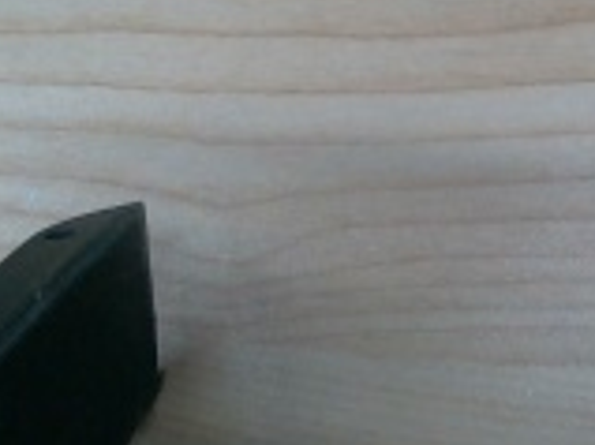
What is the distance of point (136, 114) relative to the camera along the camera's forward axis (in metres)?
0.123

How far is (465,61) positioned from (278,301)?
1.83 inches

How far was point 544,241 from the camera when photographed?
0.349 feet

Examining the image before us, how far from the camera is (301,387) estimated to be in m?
0.102

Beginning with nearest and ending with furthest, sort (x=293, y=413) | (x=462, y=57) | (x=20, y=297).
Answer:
(x=20, y=297)
(x=293, y=413)
(x=462, y=57)

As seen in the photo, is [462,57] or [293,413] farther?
[462,57]

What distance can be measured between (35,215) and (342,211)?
0.139ft

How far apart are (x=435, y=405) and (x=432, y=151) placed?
0.036 metres

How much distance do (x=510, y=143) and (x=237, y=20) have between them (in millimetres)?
47

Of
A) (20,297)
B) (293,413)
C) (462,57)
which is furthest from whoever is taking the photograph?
(462,57)

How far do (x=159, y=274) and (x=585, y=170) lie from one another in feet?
0.198

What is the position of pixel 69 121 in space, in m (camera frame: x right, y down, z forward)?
(-0.033, -0.015, 0.124)

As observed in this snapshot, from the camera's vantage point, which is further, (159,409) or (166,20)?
(166,20)

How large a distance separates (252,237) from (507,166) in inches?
1.45

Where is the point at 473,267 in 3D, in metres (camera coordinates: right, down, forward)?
(0.023, 0.006, 0.106)

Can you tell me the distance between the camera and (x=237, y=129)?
0.120m

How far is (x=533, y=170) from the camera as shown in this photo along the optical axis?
0.111 meters

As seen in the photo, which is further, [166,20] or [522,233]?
[166,20]

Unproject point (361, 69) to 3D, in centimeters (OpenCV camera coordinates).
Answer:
(1.0, -2.3, 12.3)

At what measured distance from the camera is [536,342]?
0.100 m

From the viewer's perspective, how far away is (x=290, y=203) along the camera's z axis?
0.114 m

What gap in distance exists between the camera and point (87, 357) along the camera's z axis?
3.05 inches

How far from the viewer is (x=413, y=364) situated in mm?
101
